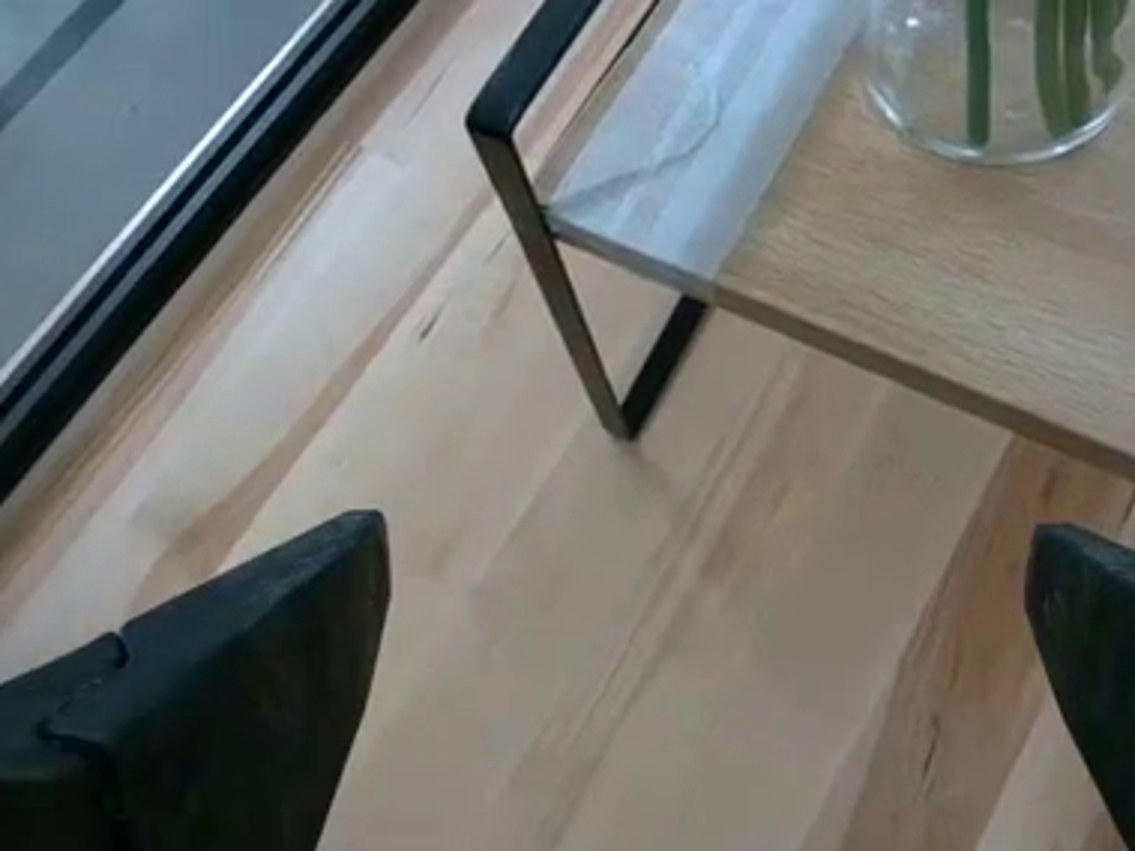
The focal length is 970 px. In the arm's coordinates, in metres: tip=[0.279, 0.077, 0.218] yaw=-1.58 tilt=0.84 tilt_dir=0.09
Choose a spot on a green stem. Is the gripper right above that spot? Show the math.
Green stem: at (983, 64)
Where the gripper would land: (753, 791)
Offset right in the image ≈ 0.058 m
Offset up in the image ≈ 0.123 m
Image right, in the arm's axes = (cos(yaw), sin(yaw)) = (cos(-1.58), sin(-1.58)) = (-0.009, -1.000)
Image up, in the arm's axes = (-sin(yaw), cos(yaw)) = (1.000, -0.009)
Move = offset right × image right + offset up × image up = 0.058 × (-0.009, -1.000) + 0.123 × (1.000, -0.009) = (0.122, -0.059) m
Target = tip + move = (0.279, 0.077) + (0.122, -0.059) = (0.401, 0.018) m
Distance to move = √(0.122² + (-0.059)²) = 0.136 m
Lined up (within 0.02 m)? 0.136 ≥ 0.02, so no
